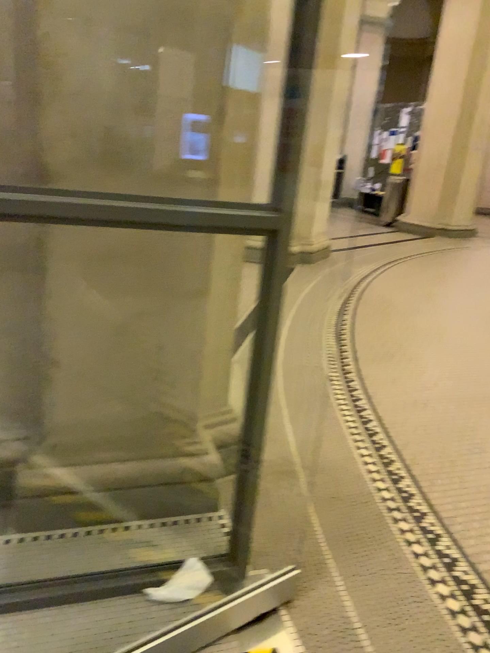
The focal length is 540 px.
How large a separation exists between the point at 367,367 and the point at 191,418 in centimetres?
181

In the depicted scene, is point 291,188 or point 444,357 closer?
point 291,188

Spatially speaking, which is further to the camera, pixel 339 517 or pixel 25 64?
pixel 339 517

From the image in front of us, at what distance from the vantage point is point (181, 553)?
72.4 inches

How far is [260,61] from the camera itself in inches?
73.6

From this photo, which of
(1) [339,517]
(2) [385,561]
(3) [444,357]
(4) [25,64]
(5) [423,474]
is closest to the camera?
(4) [25,64]

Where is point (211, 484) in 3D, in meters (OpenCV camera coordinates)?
(-0.12, 0.63, 2.05)

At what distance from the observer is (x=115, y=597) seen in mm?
1624

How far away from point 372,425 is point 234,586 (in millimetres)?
1340

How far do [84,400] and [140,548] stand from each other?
539 millimetres

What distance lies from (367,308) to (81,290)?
3364 mm

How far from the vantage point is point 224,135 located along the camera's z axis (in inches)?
68.3

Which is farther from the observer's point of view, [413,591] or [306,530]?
[306,530]

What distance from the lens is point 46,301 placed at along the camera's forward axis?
1.74 m

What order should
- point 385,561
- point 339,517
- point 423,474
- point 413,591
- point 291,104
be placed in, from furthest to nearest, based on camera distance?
point 423,474 → point 339,517 → point 385,561 → point 413,591 → point 291,104

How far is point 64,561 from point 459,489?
1605mm

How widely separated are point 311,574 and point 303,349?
6.66 ft

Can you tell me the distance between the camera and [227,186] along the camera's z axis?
1828 millimetres

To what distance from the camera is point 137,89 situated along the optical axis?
1583 millimetres

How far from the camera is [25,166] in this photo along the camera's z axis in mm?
1660

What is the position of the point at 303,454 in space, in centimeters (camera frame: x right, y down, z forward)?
(27, 61, 247)

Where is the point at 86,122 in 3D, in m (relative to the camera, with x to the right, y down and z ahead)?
(-0.46, -0.57, 1.58)

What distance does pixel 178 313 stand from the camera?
1.86 metres
